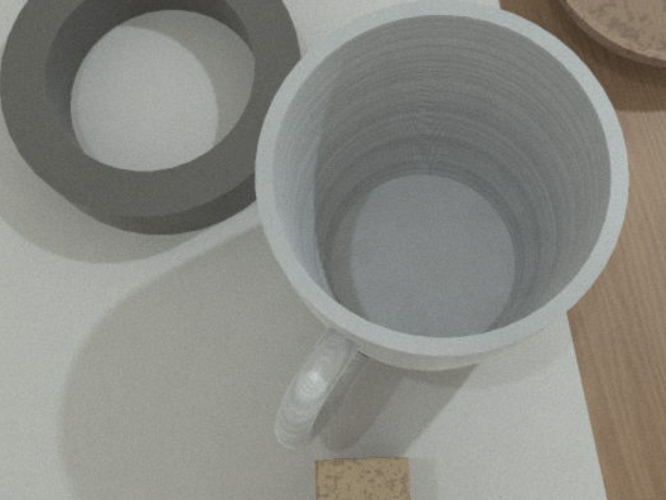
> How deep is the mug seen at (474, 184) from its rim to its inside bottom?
9.8 cm.
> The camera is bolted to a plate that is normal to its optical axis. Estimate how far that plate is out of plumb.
75 deg.
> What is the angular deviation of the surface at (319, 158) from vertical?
4 deg.
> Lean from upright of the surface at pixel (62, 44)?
0 deg.
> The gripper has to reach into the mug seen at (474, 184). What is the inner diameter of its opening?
8.4 cm.
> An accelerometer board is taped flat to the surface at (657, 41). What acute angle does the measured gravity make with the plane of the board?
90 deg.
